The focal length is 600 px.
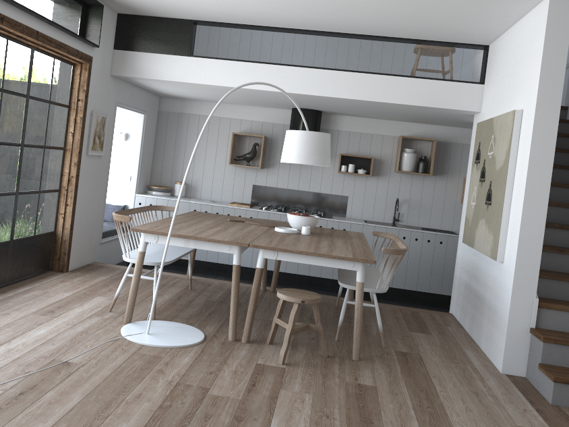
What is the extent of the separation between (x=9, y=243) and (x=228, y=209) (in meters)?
3.18

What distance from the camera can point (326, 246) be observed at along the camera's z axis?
4.87m

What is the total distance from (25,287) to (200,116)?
3873 mm

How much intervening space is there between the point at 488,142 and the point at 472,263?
118cm

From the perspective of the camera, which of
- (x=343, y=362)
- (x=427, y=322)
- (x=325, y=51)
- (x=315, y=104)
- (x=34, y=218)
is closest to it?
(x=343, y=362)

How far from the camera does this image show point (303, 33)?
6402 mm

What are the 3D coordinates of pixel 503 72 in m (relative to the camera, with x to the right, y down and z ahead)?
(2.01, -1.29, 5.49)

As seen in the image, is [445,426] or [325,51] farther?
[325,51]

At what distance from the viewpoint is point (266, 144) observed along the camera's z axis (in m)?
8.34

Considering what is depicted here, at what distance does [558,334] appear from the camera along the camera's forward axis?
14.6ft

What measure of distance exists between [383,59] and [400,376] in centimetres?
350

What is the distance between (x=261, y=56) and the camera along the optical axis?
6.46 m

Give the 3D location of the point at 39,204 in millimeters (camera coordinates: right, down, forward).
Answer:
(-2364, -83, 5654)

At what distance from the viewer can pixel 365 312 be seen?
19.9 feet

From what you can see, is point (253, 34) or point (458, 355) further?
point (253, 34)

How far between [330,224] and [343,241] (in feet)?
7.79

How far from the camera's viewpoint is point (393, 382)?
13.5ft

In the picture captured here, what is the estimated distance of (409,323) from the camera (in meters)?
5.85

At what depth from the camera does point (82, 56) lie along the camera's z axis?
5773 millimetres

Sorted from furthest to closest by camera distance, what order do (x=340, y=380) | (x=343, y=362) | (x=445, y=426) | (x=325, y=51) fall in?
(x=325, y=51) → (x=343, y=362) → (x=340, y=380) → (x=445, y=426)

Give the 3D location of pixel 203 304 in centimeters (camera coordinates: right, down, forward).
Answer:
(-74, 84, 554)

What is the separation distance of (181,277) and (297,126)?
262cm

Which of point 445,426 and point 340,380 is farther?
point 340,380
